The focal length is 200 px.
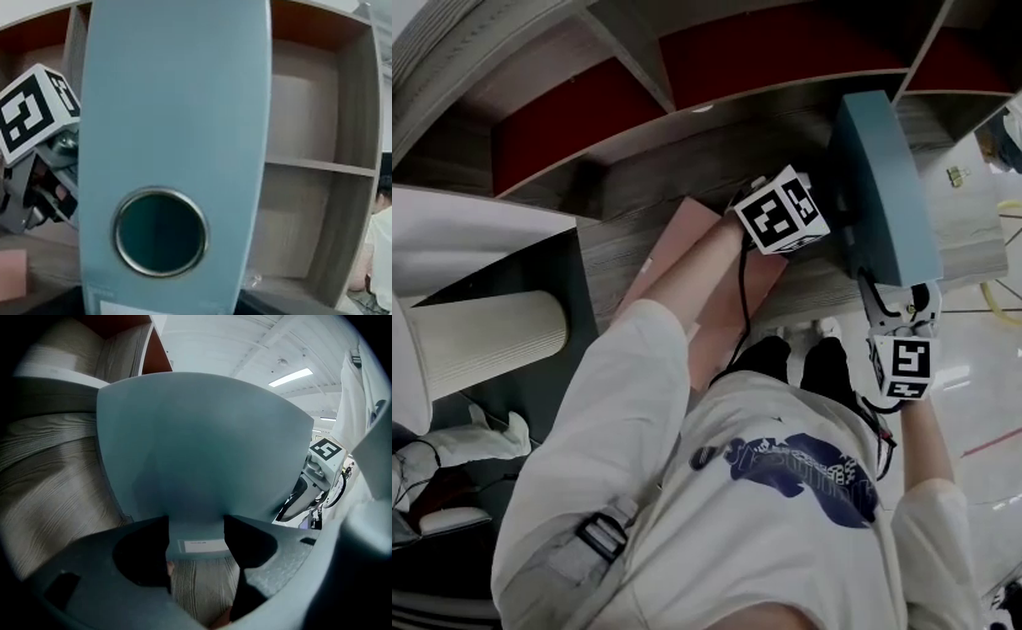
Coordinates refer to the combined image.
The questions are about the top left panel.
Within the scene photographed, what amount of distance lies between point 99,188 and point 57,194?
0.12 metres

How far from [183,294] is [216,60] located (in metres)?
0.08

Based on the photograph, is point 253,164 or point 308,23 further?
point 308,23

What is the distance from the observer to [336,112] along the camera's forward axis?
0.44 metres

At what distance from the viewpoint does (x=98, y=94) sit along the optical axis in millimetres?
63

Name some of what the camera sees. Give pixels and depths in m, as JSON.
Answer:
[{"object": "blue binder", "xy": [172, 116], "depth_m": 0.065}]

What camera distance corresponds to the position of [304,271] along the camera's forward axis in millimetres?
442

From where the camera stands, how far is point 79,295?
0.07 m

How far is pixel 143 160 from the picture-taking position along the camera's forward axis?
0.207ft

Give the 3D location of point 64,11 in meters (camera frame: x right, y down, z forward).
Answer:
(-0.250, -0.313, 0.329)

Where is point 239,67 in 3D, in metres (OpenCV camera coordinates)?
(0.015, -0.030, 0.067)

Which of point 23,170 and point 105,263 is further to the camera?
point 23,170

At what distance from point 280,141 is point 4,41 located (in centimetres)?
72.9

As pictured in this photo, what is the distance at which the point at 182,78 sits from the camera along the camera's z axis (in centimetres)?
6.6

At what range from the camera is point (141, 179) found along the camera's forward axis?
6.2 centimetres

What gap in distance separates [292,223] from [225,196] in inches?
17.90

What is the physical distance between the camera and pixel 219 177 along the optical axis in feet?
0.21

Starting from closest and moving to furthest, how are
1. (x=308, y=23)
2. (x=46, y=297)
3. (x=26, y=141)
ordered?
(x=46, y=297) → (x=26, y=141) → (x=308, y=23)
